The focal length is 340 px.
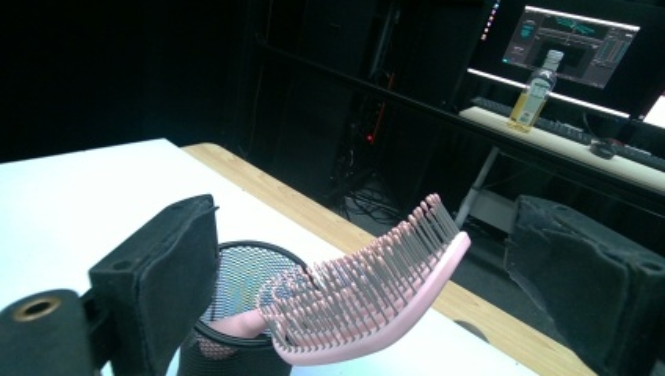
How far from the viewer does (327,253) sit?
1.399ft

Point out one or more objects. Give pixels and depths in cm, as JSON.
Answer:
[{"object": "bottle", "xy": [530, 97], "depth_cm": 104.2}, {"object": "monitor", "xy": [576, 39], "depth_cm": 121.4}]

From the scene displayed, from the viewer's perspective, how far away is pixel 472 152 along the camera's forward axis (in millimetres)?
1583

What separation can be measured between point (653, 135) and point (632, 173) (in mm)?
422

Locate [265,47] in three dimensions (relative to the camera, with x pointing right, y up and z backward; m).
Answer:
(-0.251, 0.534, -1.293)

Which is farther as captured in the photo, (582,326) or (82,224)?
(82,224)

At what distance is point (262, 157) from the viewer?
1712mm

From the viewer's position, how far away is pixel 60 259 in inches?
12.49

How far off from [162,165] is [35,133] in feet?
2.786

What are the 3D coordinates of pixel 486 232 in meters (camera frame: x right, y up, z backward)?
(0.882, -0.255, -1.933)

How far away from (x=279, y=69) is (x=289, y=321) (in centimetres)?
147.6

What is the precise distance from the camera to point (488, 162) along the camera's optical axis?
1.458 m

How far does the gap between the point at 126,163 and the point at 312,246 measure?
0.297m

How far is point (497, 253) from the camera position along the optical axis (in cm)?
185.2

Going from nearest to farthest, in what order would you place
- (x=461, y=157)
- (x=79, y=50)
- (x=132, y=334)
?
(x=132, y=334) < (x=79, y=50) < (x=461, y=157)

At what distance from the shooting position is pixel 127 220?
15.23 inches

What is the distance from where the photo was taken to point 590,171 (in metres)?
0.863

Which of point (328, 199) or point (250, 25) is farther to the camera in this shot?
point (328, 199)
